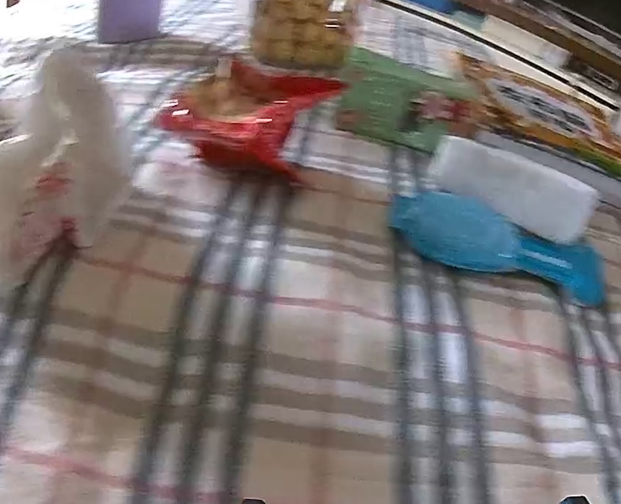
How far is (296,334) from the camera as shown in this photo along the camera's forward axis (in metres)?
0.18

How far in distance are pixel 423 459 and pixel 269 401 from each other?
0.05 meters

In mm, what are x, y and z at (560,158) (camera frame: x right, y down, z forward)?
(155, -67, 304)

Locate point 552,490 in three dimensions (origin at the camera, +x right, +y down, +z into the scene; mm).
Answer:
(79, 77, 145)

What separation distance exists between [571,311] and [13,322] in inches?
9.27

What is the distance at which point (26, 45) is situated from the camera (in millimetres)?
411

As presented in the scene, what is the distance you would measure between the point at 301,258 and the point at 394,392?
70mm

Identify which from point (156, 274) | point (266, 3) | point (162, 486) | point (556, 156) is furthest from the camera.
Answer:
point (266, 3)

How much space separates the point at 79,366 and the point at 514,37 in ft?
5.79

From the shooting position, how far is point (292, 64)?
0.40 m

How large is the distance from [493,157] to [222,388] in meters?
0.17

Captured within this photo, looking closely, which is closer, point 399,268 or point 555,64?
point 399,268

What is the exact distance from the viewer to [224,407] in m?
0.16

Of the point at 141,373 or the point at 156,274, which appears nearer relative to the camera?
the point at 141,373

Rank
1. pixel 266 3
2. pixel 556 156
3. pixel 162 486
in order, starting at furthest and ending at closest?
pixel 266 3, pixel 556 156, pixel 162 486

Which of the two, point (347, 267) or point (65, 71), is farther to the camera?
point (347, 267)

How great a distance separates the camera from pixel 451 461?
5.92 inches

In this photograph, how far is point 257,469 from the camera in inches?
5.56

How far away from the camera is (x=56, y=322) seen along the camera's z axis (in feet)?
0.55

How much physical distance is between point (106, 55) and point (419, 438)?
1.299ft

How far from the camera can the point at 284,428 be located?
15.3 centimetres

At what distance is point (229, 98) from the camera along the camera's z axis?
0.828 ft

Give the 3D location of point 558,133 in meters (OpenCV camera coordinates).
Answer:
(0.171, -0.093, 0.338)
